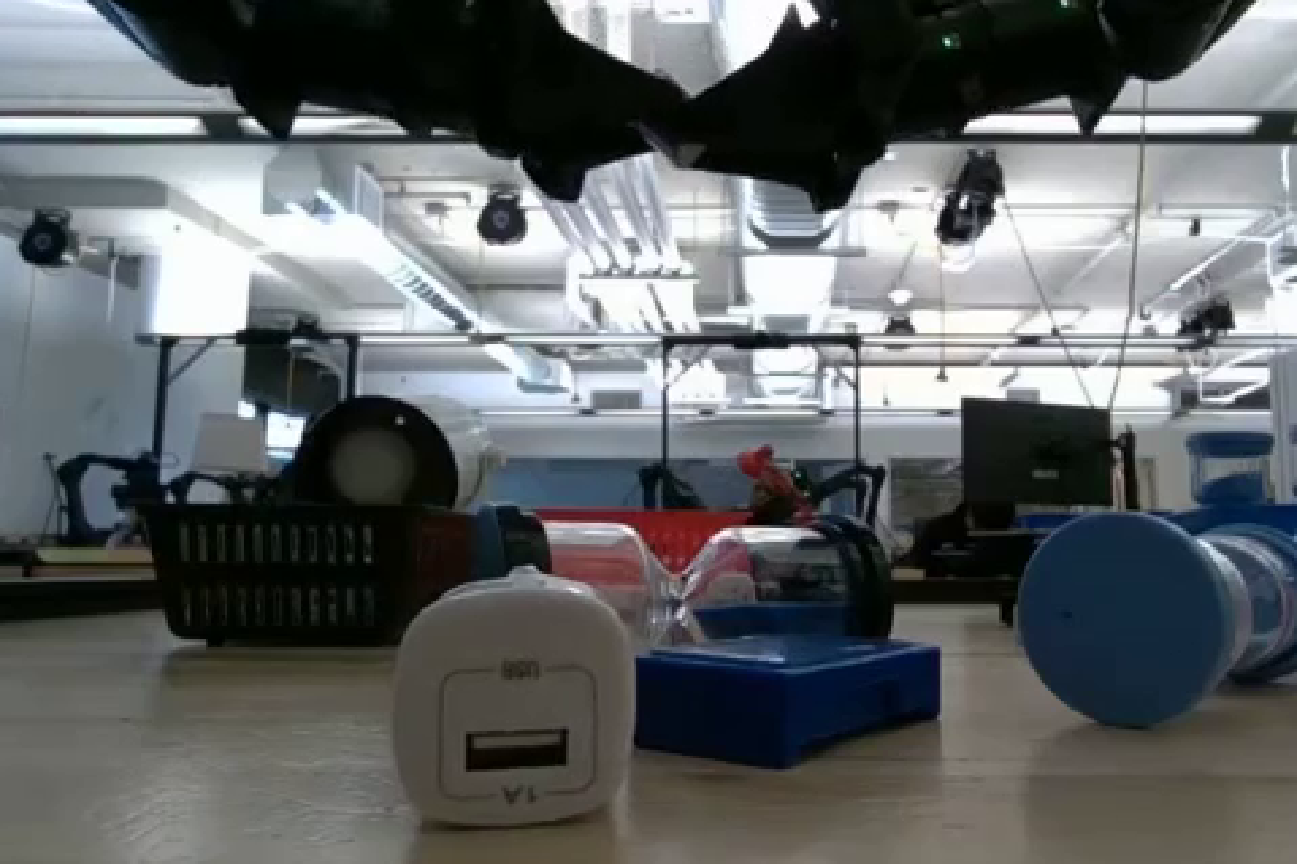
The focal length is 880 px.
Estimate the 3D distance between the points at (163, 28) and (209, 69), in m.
0.036
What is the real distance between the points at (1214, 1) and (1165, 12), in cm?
2.0
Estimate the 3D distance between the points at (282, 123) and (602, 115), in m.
0.175
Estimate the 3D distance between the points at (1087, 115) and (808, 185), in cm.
14.1
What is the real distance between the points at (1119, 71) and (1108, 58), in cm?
0.8
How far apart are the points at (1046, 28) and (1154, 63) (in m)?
0.070
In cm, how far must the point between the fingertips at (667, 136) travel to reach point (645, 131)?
2.1
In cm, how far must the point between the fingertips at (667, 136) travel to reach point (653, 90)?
2.5
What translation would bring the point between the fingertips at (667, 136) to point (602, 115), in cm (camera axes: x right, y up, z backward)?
-2.8, 0.3, 1.9
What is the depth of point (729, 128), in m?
0.402
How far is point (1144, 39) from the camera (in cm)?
42.1
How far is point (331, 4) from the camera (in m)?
0.413
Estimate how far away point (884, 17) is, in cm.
33.6
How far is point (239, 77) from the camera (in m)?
0.421
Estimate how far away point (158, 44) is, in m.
0.422
